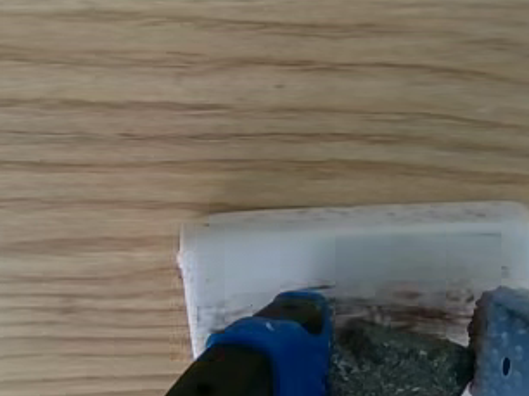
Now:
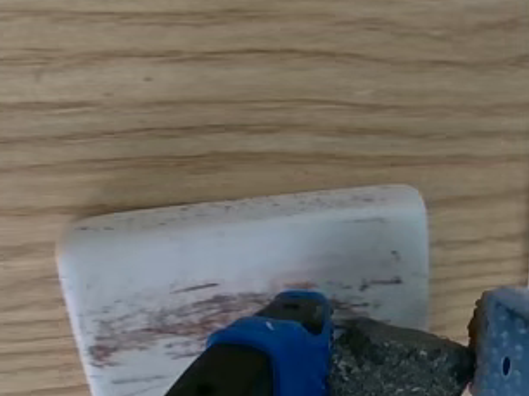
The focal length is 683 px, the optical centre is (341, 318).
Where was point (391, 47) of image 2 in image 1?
[515, 67]
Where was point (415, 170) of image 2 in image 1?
[526, 188]
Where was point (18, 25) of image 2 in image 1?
[164, 29]
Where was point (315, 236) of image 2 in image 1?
[428, 247]
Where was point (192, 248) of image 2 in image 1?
[310, 250]
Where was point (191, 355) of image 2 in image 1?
hidden
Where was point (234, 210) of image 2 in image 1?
[351, 216]
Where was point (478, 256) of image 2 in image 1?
out of view
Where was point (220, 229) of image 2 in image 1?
[338, 234]
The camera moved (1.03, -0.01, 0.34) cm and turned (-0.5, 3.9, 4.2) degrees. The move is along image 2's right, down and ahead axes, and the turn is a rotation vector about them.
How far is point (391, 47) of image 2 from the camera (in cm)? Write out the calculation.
Match in image 1: (515, 67)
Lens distortion: small
With the camera's turn undone = (515, 67) rotated by (0.5, -3.9, -4.2) degrees = (448, 53)
Parallax in x = 448 - 391 = 57 px
Pixels from centre = 448 - 341 = 107 px
Depth = (focal length · move right - pixels from centre · move ahead) / parallax = (683 · 1.03 - 107 · 0.34) / 57 = (703.49 - 36.38) / 57 = 667.11 / 57 = 11.7 cm
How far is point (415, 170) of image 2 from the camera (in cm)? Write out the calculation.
Match in image 1: (526, 188)
Lens distortion: small
With the camera's turn undone = (526, 188) rotated by (0.5, -3.9, -4.2) degrees = (467, 173)
Parallax in x = 467 - 415 = 52 px
Pixels from centre = 467 - 341 = 126 px
Depth = (focal length · move right - pixels from centre · move ahead) / parallax = (683 · 1.03 - 126 · 0.34) / 52 = (703.49 - 42.84) / 52 = 660.65 / 52 = 12.7 cm
